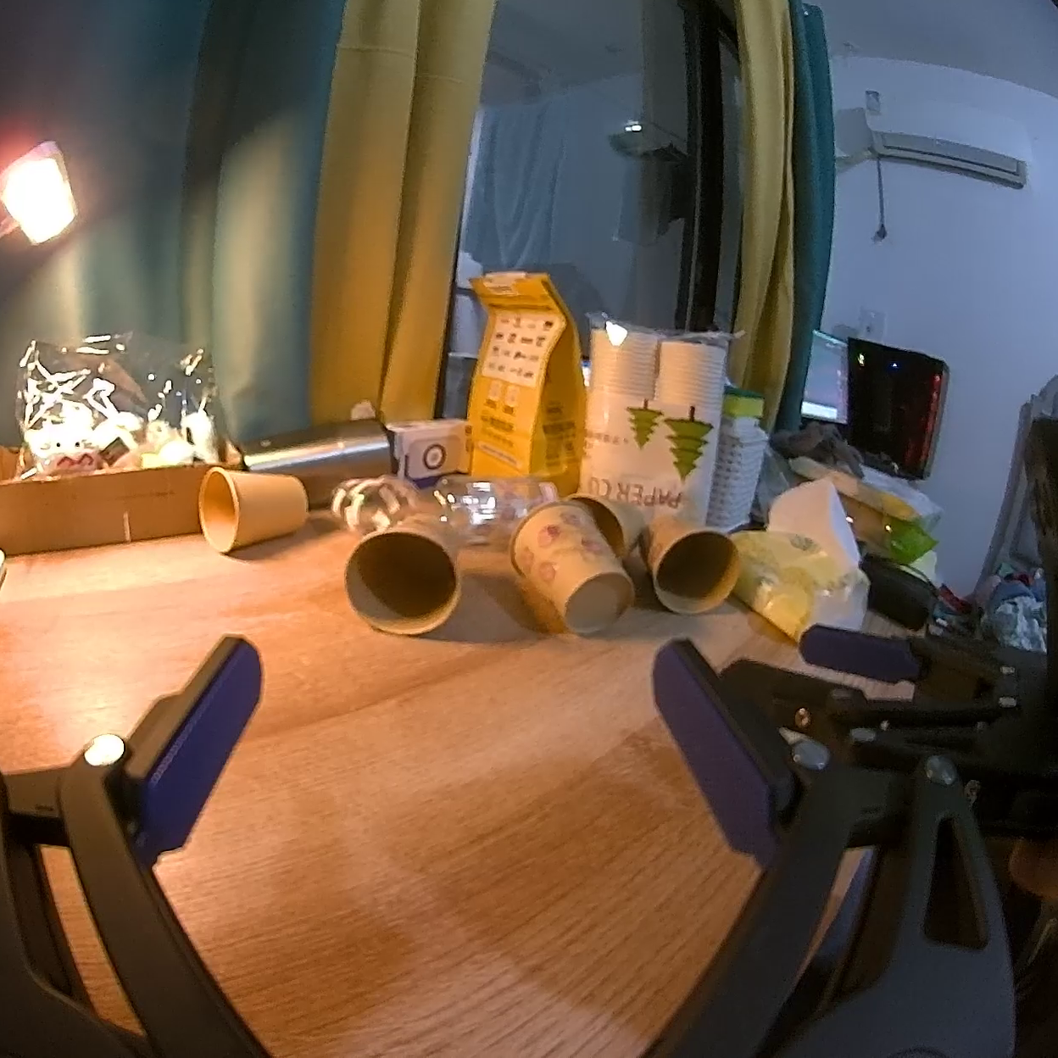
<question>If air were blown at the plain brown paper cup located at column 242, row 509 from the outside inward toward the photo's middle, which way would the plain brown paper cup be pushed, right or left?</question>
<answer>Right</answer>
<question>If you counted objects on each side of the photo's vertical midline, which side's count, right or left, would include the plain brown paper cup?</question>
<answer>Left</answer>
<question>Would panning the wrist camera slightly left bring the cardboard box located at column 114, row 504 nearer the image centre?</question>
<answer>Yes</answer>
